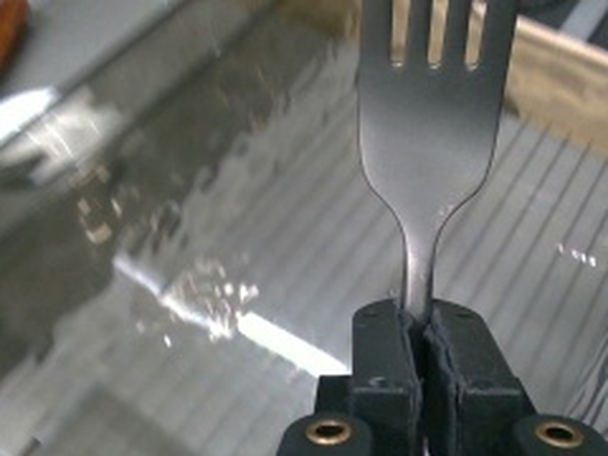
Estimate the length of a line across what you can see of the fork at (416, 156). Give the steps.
Actual size ≈ 2.1 cm
Edge pixels: (362, 154), (491, 160)
Size in the image = √((491 - 362)² + (160 - 154)²) = 129 px
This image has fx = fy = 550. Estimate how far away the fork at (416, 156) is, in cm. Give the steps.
Distance = focal length × actual size / size in the image = 550 × 2.1 / 129 = 9.0 cm
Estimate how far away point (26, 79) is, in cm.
26.2
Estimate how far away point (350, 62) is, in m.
0.27
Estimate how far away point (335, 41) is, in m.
0.27
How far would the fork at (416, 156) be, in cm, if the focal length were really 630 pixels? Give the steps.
Distance = focal length × actual size / size in the image = 630 × 2.1 / 129 = 10.3 cm
